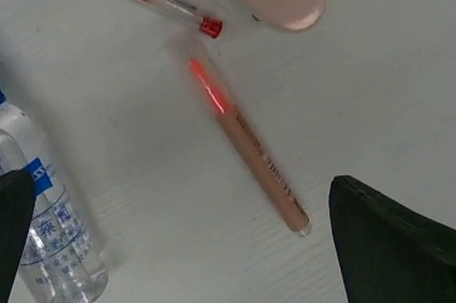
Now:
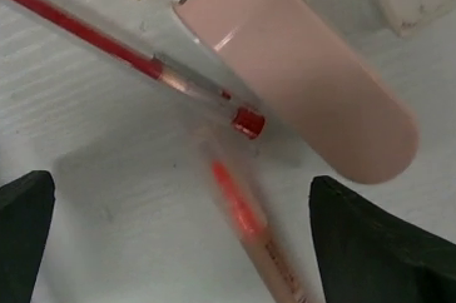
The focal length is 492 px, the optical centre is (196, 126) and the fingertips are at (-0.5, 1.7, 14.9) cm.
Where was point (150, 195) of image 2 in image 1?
[144, 97]
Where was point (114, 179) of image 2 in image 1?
[117, 86]
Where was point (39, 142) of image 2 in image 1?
[58, 64]
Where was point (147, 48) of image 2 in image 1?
out of view
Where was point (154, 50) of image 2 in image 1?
out of view
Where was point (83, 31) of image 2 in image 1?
out of view
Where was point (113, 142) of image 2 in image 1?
[113, 58]
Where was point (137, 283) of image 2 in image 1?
[143, 172]
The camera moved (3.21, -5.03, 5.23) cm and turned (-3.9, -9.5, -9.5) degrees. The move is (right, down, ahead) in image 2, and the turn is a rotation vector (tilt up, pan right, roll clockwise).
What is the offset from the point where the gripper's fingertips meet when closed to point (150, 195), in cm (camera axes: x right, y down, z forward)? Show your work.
Match in image 1: (144, 97)
Lens distortion: small
Without the rotation = (144, 97) rotated by (3.9, 9.5, 9.5) degrees = (234, 62)
Disparity in y = 62 − 195 = -133 px
Pixels from centre = 62 − 126 = -64 px
Depth = (focal length × move down − pixels from centre × move ahead) ÷ disparity = (492 × (-5.03) − (-64) × 5.23) ÷ (-133) = (-2474.76 − (-334.72)) ÷ (-133) = -2140.04 ÷ (-133) = 16.1 cm
Right of the camera = (x − centre x) × depth ÷ focal length = (150 − 196) × 16.1 ÷ 492 = -1.5 cm
Down from the camera = (y − centre y) × depth ÷ focal length = (195 − 126) × 16.1 ÷ 492 = 2.3 cm
Offset = (right, down, depth) − fingertips = (-1.5, 2.3, 16.1) − (-0.5, 1.7, 14.9) = (-1.0, 0.6, 1.2) cm
Is that point where the fingertips would close? maybe
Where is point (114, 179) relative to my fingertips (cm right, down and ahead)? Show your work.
Match in image 1: (117, 86)
Lens distortion: small
Without the rotation = (117, 86) rotated by (3.9, 9.5, 9.5) degrees = (209, 47)
Disparity in y = 47 − 179 = -132 px
Pixels from centre = 47 − 126 = -79 px
Depth = (focal length × move down − pixels from centre × move ahead) ÷ disparity = (492 × (-5.03) − (-79) × 5.23) ÷ (-132) = (-2474.76 − (-413.17)) ÷ (-132) = -2061.59 ÷ (-132) = 15.6 cm
Right of the camera = (x − centre x) × depth ÷ focal length = (114 − 196) × 15.6 ÷ 492 = -2.6 cm
Down from the camera = (y − centre y) × depth ÷ focal length = (179 − 126) × 15.6 ÷ 492 = 1.7 cm
Offset = (right, down, depth) − fingertips = (-2.6, 1.7, 15.6) − (-0.5, 1.7, 14.9) = (-2.1, 0.0, 0.7) cm
Is that point where the fingertips would close? maybe
